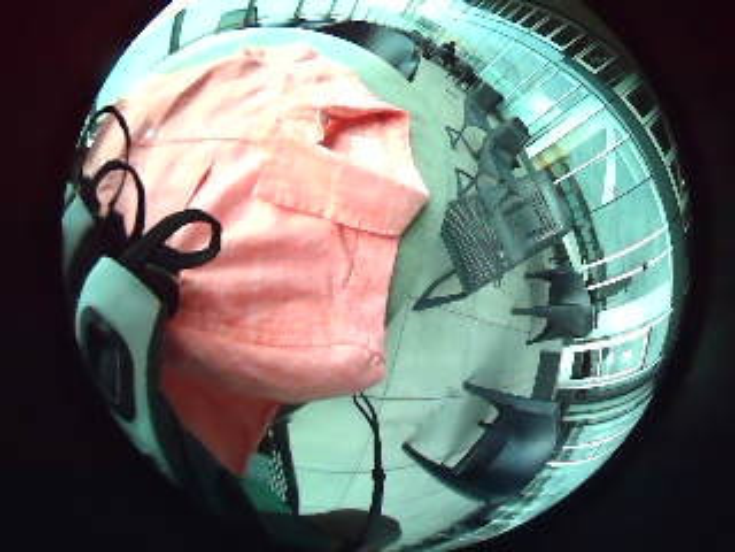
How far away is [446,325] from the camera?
3.576 feet

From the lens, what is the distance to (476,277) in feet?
2.267

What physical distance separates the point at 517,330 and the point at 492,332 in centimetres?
56.0

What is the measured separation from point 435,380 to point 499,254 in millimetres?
890

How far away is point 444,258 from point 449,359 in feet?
2.342

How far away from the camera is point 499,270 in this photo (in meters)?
0.714

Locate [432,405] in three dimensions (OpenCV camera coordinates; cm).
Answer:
(41.8, 104.2, 91.1)

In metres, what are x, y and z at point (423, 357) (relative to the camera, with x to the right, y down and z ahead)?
(0.327, 0.656, 0.972)

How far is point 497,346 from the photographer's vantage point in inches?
49.56

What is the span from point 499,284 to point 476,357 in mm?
714

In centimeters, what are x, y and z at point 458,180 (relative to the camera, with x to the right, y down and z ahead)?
(82.9, -67.8, 151.1)

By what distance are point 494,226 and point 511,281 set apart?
4.191ft

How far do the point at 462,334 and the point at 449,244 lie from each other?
0.874 m

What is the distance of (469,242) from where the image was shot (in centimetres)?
69.7

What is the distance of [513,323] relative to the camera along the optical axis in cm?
142.0

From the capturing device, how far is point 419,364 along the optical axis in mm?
949

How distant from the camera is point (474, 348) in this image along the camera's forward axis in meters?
1.146

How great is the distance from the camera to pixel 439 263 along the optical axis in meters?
1.182
